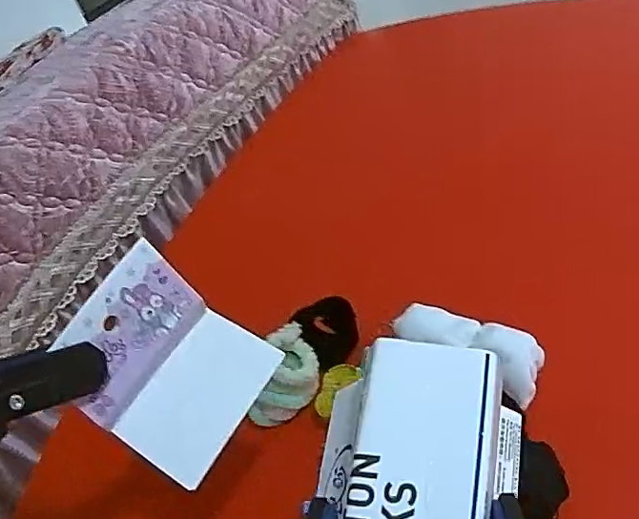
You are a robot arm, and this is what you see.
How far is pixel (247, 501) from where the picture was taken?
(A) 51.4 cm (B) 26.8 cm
B
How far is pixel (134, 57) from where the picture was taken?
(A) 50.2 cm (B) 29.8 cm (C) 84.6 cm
A
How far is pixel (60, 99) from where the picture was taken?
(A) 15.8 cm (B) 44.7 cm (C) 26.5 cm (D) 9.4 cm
B
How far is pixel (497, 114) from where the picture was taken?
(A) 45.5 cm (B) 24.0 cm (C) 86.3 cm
A
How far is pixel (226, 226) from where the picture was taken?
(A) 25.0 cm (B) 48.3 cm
B
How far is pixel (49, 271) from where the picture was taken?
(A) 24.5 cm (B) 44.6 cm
B
